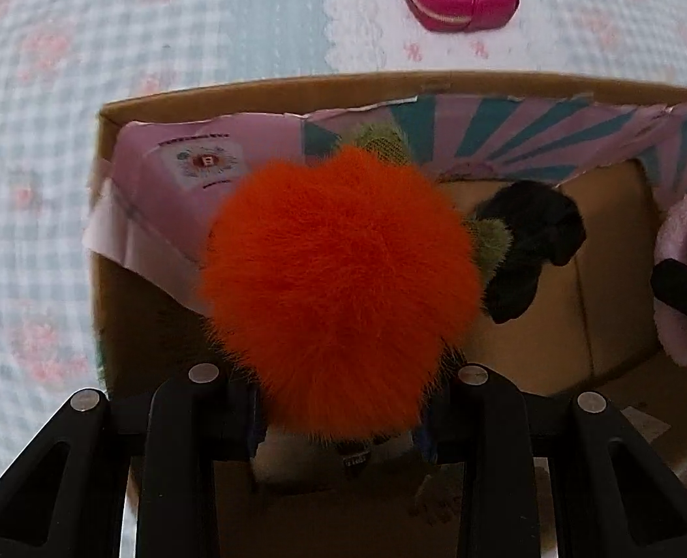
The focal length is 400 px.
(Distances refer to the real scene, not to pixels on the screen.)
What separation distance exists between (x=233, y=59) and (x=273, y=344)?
210 millimetres

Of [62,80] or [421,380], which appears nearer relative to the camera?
[421,380]

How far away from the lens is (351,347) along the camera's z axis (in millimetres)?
79

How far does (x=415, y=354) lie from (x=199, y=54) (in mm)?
233

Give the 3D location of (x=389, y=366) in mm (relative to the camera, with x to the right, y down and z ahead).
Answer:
(9, 18, 79)

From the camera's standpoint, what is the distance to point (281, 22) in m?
0.223

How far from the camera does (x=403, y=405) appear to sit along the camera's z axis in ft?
0.264

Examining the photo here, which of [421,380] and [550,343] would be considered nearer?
[421,380]

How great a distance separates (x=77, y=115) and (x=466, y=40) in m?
0.276

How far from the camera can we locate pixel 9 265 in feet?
0.631

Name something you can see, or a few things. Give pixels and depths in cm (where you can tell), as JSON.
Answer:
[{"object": "open cardboard box", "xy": [404, 86]}, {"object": "light blue checked bedspread", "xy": [12, 59], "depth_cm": 19.1}, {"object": "orange fluffy pom-pom", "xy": [339, 289], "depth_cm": 7.7}]

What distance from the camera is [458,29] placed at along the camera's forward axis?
0.227 meters

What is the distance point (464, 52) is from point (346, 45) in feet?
0.280

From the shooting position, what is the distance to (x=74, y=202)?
0.660ft

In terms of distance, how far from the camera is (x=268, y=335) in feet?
0.268

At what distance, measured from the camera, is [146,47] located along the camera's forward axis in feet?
0.687

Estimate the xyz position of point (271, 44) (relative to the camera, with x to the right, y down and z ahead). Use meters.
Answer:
(-0.047, -0.148, 0.222)

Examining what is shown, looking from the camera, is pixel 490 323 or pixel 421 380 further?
pixel 490 323
